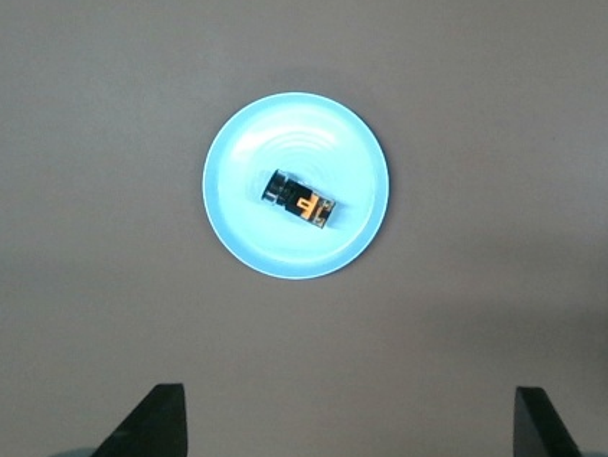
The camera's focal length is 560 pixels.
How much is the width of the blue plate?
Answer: Just about 19 centimeters.
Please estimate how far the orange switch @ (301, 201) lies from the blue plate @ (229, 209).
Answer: I get 9 centimeters.
